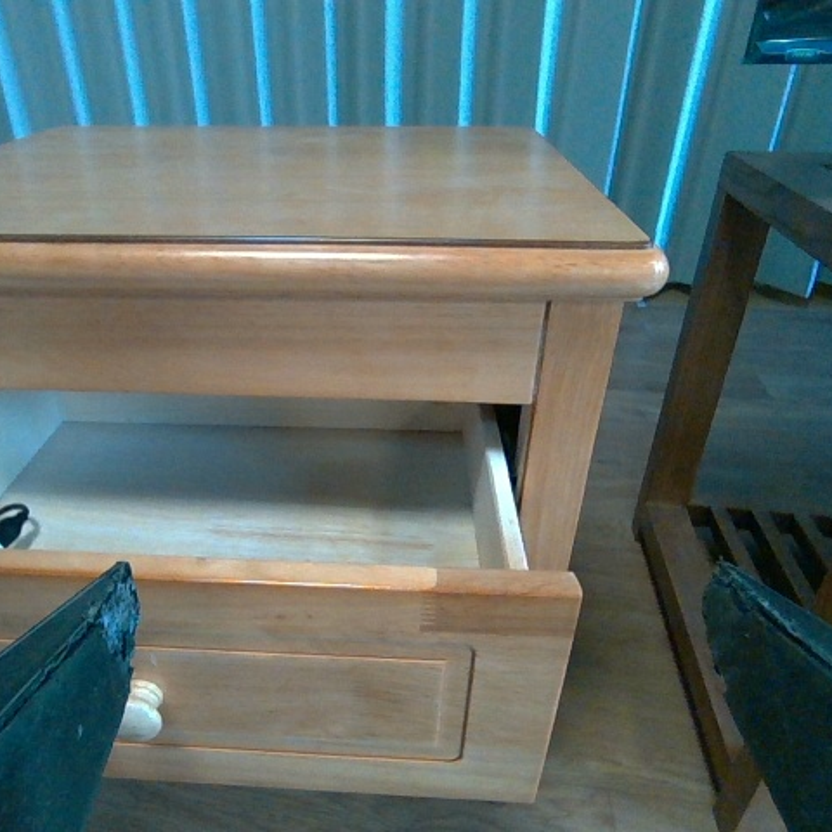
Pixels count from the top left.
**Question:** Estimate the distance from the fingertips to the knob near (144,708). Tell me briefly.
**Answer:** It measures 239 mm.

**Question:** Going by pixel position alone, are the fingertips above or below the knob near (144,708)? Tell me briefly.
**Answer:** The fingertips appear above the knob near (144,708) in the shot.

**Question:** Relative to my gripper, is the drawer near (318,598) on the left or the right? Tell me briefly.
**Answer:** left

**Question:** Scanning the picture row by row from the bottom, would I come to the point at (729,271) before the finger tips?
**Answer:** No.

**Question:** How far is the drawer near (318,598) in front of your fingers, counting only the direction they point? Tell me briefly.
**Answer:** 127 mm ahead.

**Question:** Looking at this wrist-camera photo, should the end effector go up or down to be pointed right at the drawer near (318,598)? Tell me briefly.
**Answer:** Needs to go down.

